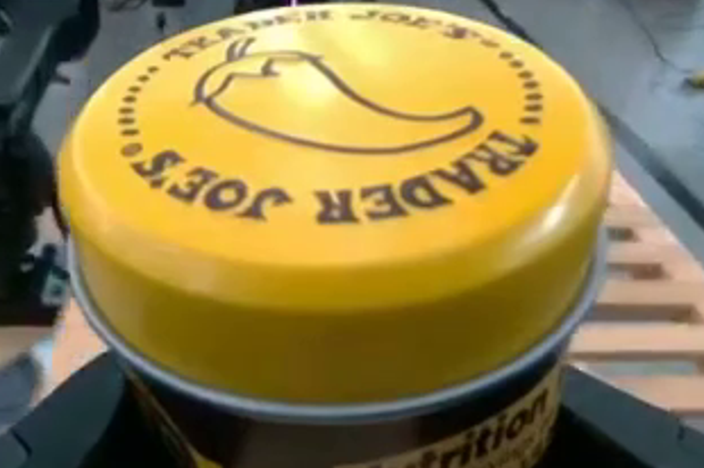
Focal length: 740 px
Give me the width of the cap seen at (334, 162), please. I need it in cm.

4.2 cm

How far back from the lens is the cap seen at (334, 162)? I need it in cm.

5.7 cm

